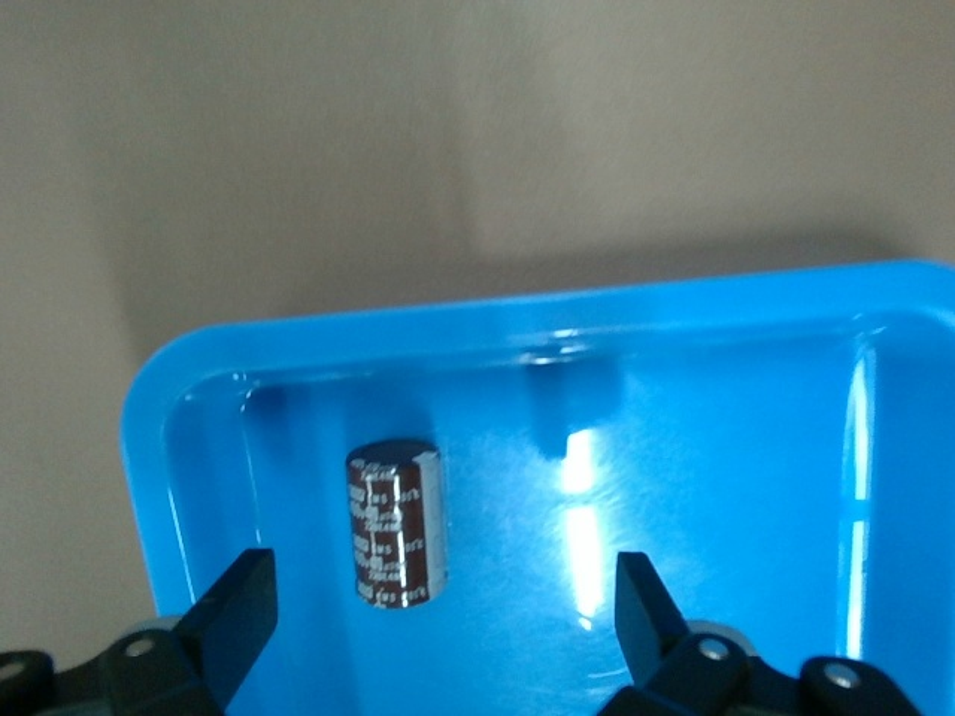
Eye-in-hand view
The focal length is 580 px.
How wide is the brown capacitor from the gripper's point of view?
28 mm
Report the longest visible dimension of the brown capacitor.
52 mm
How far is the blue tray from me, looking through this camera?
197 mm
